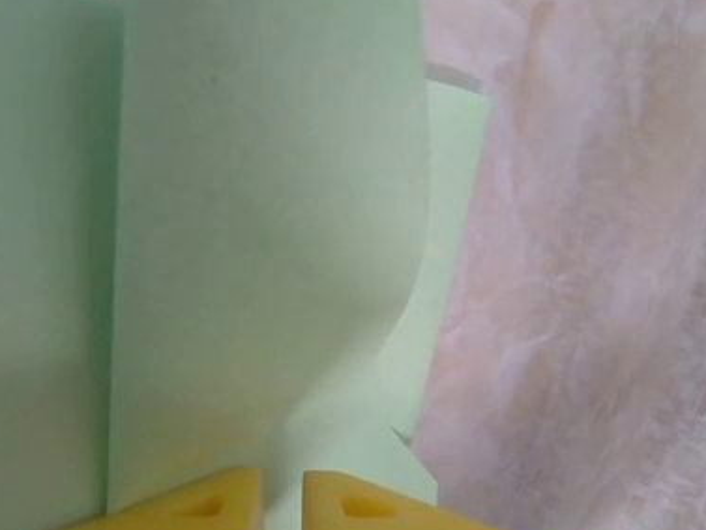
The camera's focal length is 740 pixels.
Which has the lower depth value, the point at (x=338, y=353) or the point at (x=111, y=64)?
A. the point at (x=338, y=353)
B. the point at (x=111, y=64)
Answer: B. the point at (x=111, y=64)
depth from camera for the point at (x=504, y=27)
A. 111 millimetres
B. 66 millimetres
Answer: A. 111 millimetres
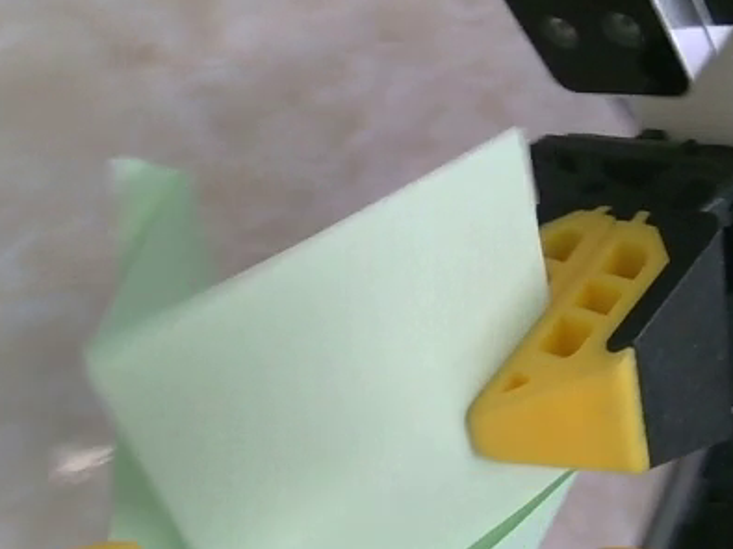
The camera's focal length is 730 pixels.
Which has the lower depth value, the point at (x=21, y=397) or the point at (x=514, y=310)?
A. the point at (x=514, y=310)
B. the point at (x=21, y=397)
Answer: A. the point at (x=514, y=310)
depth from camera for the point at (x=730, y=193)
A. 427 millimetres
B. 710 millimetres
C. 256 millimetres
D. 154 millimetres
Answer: D. 154 millimetres
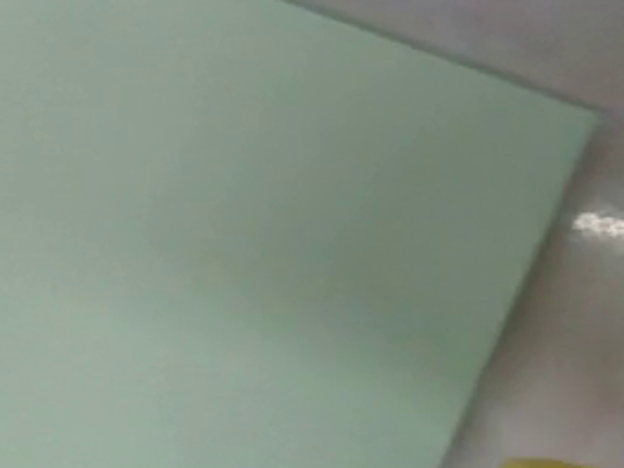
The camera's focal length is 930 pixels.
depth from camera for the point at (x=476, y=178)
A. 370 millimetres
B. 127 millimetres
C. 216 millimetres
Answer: B. 127 millimetres
